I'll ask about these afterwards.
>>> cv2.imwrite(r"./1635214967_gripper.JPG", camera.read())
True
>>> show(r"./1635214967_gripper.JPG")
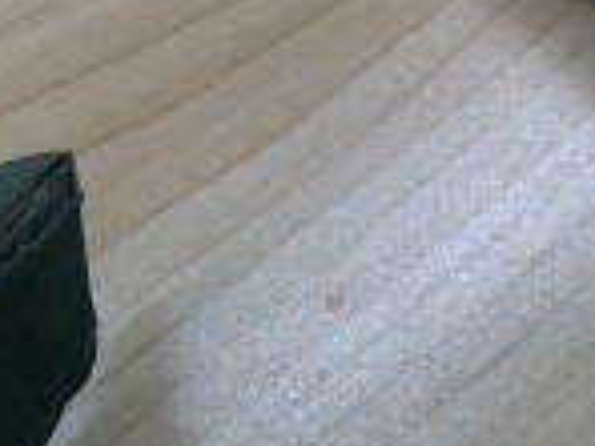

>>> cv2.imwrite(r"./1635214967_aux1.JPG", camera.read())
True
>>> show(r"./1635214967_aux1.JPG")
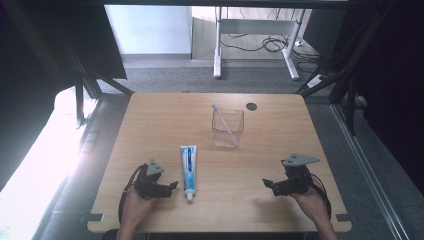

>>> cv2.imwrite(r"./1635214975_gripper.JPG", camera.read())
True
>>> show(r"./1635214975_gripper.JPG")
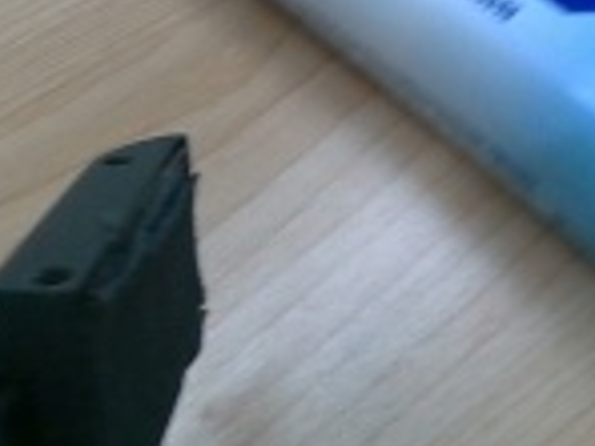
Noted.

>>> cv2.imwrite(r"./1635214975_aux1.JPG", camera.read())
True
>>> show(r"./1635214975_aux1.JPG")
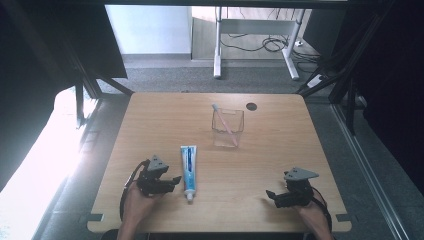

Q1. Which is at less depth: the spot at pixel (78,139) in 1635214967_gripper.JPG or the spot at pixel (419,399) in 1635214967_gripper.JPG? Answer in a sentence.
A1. Measured from the camera, the closer of the spot at pixel (78,139) in 1635214967_gripper.JPG and the spot at pixel (419,399) in 1635214967_gripper.JPG is the spot at pixel (419,399) in 1635214967_gripper.JPG.

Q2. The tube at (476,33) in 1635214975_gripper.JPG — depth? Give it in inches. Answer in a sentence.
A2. The tube at (476,33) in 1635214975_gripper.JPG has a depth from the camera of 5.4 in.

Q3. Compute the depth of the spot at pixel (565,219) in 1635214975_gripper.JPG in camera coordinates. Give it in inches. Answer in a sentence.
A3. Relative to the camera, the spot at pixel (565,219) in 1635214975_gripper.JPG sits at a depth of 5.5 in.

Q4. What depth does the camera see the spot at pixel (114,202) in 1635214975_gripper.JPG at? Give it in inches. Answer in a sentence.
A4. The depth of the spot at pixel (114,202) in 1635214975_gripper.JPG is 3.6 in.

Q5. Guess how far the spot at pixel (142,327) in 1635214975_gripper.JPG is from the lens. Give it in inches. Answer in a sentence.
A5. Measured from the camera, the spot at pixel (142,327) in 1635214975_gripper.JPG is 3.4 in away.

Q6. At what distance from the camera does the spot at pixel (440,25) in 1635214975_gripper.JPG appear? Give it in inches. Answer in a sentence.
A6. The spot at pixel (440,25) in 1635214975_gripper.JPG sits 5.6 in from the camera.

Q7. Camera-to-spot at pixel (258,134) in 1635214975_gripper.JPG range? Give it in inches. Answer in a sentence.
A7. Along the camera's viewing axis, the spot at pixel (258,134) in 1635214975_gripper.JPG is 6.5 in out.

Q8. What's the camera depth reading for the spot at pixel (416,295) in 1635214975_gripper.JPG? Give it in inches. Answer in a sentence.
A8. Seen from the camera, the spot at pixel (416,295) in 1635214975_gripper.JPG lies at a depth of 5.9 in.

